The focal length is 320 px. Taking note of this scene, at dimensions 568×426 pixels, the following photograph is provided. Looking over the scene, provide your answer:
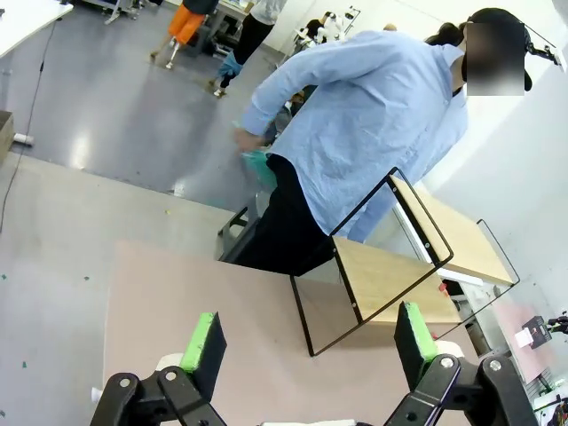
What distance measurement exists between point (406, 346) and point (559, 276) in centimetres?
366.9

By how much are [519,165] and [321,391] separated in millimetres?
2459

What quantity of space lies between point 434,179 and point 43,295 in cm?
241.9

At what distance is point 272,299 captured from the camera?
2.214 ft

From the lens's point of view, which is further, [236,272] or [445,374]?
[236,272]

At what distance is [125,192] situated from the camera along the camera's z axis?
1770 mm

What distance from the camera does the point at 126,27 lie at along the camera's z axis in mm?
3335

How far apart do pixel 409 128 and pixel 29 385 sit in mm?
1573

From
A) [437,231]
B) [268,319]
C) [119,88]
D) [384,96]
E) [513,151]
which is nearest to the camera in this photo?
[437,231]

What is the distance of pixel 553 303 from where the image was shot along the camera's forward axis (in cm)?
242.7

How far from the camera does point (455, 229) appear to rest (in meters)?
0.58

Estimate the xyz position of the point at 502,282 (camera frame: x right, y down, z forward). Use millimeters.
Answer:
(483, 143, 588)

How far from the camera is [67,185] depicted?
153.6 cm

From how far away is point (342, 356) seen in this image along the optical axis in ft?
2.19

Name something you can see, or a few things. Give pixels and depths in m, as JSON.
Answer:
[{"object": "shelf", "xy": [404, 258], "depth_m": 0.780}]

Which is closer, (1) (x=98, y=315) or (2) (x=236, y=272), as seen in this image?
(2) (x=236, y=272)

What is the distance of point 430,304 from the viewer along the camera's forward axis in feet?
2.30

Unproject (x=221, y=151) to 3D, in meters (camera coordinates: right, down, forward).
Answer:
(-0.526, -0.555, 2.607)
